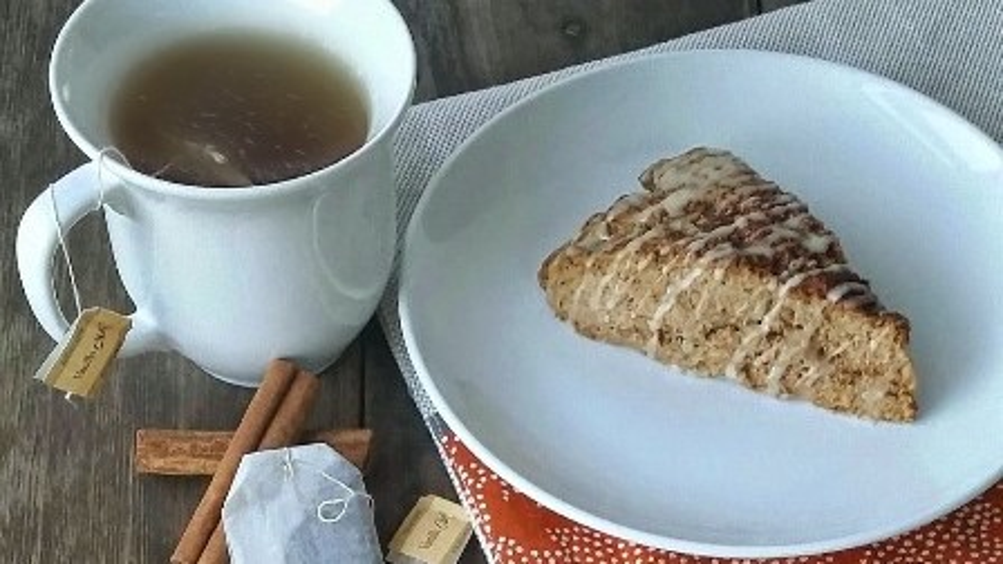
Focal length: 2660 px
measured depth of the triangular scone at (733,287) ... 79 centimeters
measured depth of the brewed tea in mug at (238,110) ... 79 centimeters
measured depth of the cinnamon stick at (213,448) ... 79 centimeters
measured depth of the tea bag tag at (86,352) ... 77 centimeters
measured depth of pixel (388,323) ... 83 centimeters
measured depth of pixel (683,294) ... 80 centimeters
